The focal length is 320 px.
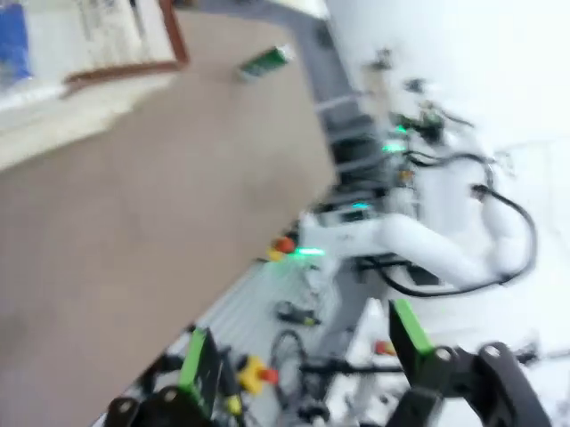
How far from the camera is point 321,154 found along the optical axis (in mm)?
1085

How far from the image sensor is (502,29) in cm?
270.2

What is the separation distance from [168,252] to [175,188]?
0.113 metres

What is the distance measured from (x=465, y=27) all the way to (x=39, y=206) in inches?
167.53

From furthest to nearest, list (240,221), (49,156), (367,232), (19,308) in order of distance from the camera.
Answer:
(367,232) → (240,221) → (49,156) → (19,308)

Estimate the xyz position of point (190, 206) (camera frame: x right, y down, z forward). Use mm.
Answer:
(-170, -21, 559)

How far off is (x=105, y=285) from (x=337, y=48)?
174.37 inches

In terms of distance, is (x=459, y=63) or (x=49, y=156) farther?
(x=459, y=63)

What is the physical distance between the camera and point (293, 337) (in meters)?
0.991

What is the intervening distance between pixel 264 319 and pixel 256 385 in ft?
0.685

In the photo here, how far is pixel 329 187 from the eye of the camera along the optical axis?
1094 mm

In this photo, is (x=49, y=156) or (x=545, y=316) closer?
(x=49, y=156)

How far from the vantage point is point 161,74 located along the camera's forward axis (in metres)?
0.300

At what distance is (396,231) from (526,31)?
3.767 meters

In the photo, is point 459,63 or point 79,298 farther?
point 459,63

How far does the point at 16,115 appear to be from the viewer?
0.186 m

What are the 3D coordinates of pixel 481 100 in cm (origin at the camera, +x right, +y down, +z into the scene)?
(244.4, -148.1, 331.0)

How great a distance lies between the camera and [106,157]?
1.393ft

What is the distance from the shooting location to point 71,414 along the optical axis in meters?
0.296

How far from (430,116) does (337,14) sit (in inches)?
143.64

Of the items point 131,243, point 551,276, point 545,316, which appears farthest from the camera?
point 551,276

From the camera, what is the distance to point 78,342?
341mm

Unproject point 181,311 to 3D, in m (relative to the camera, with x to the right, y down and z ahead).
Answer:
(-0.173, 0.155, 0.504)
